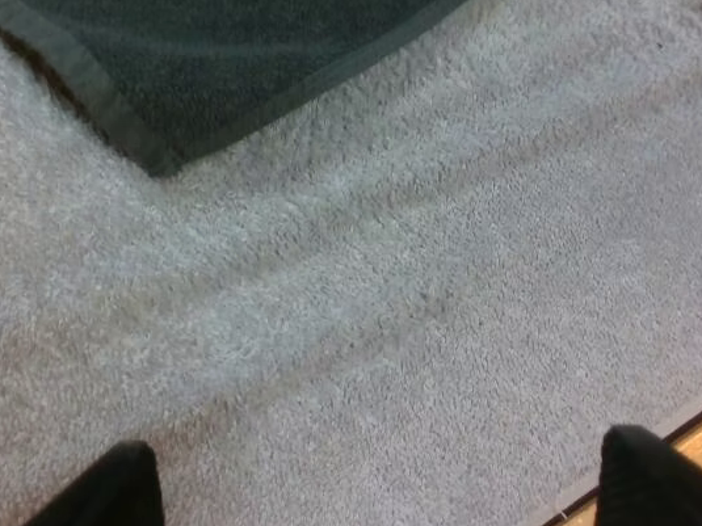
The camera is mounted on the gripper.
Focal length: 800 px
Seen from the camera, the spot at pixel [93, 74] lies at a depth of 28.4 centimetres.
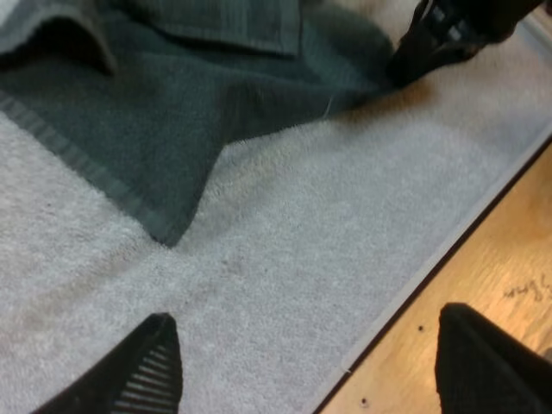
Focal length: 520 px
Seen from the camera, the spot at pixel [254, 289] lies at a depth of 33.5 centimetres.
